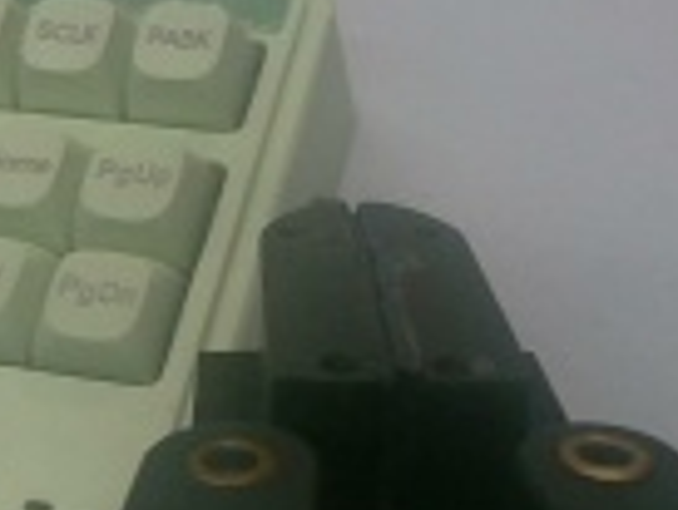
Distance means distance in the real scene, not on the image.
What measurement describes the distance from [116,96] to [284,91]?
0.089 feet

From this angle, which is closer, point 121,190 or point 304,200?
point 121,190

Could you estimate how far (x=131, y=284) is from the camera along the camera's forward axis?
148 millimetres

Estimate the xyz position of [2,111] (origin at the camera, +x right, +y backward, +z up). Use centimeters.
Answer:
(-5.6, -17.6, 2.4)

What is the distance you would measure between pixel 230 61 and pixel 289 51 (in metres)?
0.014

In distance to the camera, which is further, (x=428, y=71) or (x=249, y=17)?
(x=428, y=71)

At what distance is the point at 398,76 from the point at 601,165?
0.045 m

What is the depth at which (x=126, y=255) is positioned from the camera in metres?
0.155

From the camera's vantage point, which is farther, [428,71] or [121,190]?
[428,71]

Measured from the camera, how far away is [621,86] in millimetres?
217

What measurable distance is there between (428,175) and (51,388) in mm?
88

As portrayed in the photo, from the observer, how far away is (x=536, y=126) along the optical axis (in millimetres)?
212

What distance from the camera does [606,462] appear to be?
7.5 centimetres

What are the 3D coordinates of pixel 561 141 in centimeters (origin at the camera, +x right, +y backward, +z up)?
(4.2, -20.9, 2.2)

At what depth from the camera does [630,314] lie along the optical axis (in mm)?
184

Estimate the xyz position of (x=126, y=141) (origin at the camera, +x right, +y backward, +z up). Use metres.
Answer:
(-0.032, -0.160, 0.017)

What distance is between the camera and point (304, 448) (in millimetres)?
74

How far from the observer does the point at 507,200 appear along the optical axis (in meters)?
0.200

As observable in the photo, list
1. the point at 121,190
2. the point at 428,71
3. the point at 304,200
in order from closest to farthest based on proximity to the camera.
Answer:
the point at 121,190 → the point at 304,200 → the point at 428,71

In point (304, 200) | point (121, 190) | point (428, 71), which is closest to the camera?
point (121, 190)

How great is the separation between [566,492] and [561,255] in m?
0.125

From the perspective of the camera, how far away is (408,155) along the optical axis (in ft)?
0.684

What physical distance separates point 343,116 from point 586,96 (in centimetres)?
4.9
